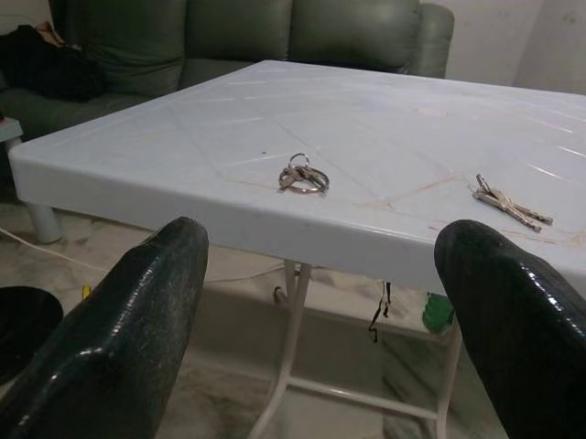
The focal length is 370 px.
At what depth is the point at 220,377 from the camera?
0.93 m

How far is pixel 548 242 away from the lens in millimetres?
244

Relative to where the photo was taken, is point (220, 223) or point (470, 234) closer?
point (470, 234)

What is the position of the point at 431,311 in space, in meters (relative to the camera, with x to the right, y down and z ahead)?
(0.410, 0.284, 1.105)

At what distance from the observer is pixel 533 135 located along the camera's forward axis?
1.598 ft

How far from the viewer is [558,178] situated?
13.59 inches

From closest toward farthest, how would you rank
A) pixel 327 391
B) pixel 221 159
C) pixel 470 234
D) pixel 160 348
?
pixel 160 348 < pixel 470 234 < pixel 221 159 < pixel 327 391

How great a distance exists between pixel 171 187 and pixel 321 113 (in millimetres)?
284

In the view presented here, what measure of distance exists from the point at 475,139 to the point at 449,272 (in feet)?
1.35

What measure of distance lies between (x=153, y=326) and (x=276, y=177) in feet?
0.79

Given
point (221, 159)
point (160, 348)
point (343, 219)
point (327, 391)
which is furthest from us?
point (327, 391)

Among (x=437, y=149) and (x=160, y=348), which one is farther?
(x=437, y=149)

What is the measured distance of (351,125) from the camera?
1.492 feet

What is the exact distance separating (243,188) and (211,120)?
0.19 meters

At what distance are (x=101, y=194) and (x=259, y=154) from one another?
0.14 m

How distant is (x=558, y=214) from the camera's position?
28.0 centimetres

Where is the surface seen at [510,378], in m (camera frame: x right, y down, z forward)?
(0.041, 0.031, 0.070)

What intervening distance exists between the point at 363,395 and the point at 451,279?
849mm

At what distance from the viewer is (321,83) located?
700mm

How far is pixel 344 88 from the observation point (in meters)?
0.68

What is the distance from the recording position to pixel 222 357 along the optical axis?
0.98 meters

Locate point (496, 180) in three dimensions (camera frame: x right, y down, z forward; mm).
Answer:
(182, -31, 332)

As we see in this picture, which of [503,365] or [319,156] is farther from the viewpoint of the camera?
[319,156]
